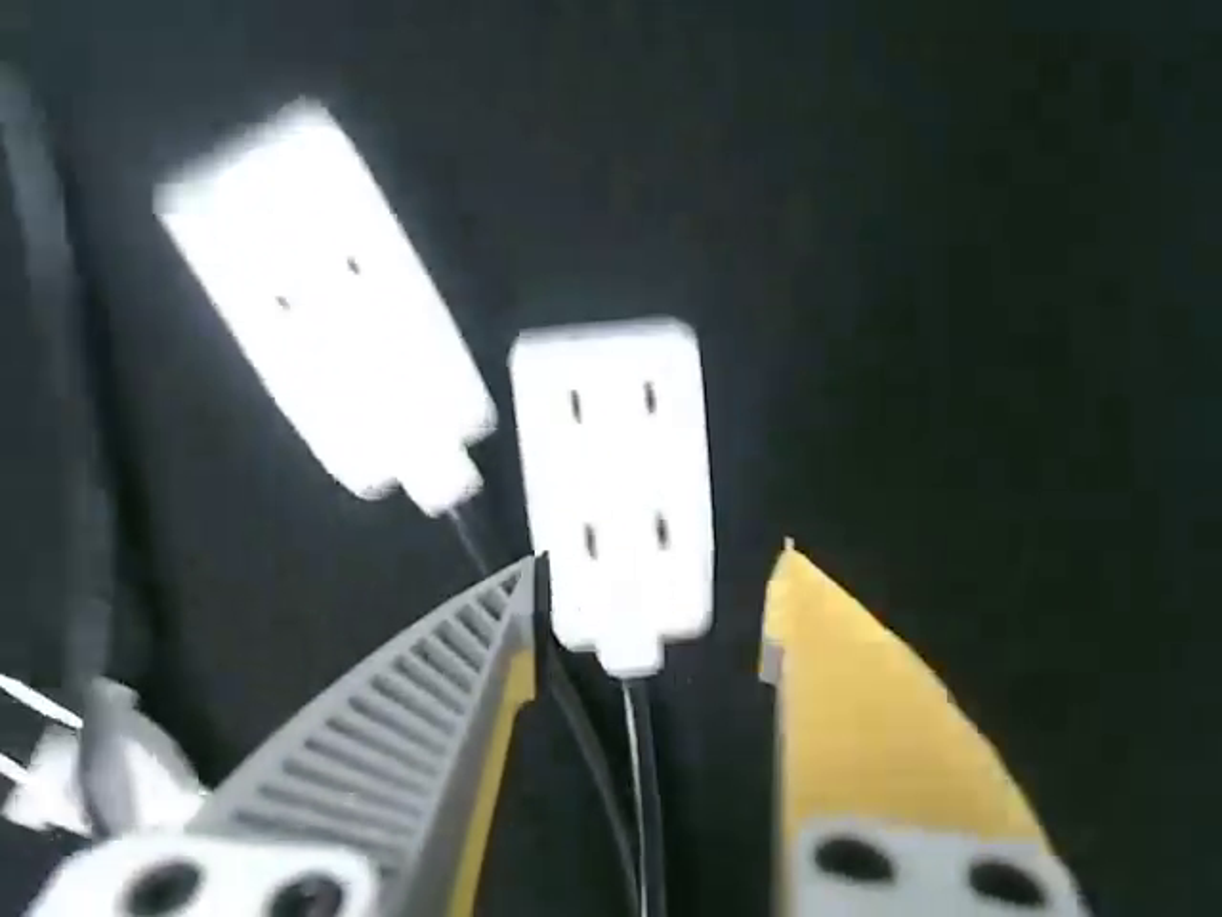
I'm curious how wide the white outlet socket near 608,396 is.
The white outlet socket near 608,396 has a width of 3.3 cm.
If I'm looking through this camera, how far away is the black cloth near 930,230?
The black cloth near 930,230 lies at roughly 15.3 cm from the camera.
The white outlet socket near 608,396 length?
The real-world length of the white outlet socket near 608,396 comes to approximately 6.3 cm.
